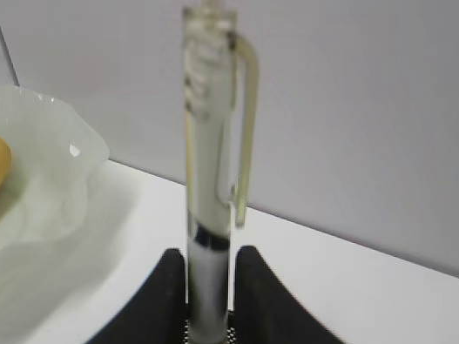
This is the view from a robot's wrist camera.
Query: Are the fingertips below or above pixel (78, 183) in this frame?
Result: below
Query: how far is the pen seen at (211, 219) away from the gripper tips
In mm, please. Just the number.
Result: 27
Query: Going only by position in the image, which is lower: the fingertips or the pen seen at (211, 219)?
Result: the fingertips
